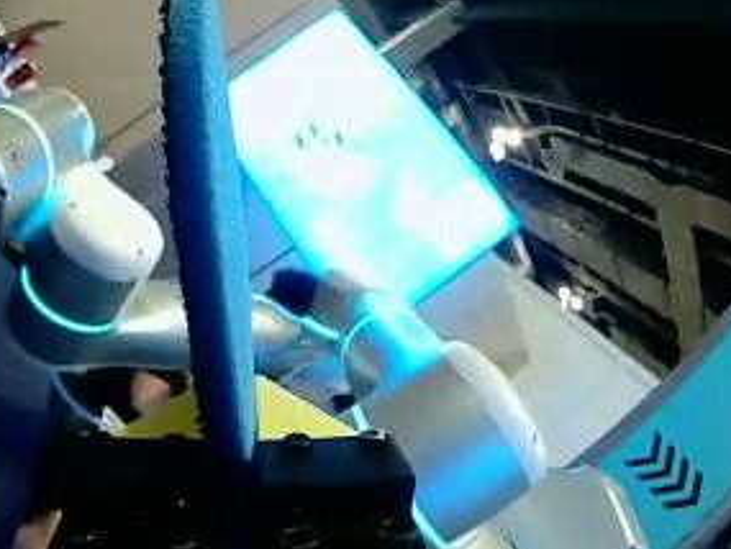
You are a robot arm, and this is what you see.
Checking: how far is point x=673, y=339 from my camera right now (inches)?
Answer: 255.7
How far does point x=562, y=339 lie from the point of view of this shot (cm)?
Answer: 297.8
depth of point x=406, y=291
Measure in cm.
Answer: 174.6
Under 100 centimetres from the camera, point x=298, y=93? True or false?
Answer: False.
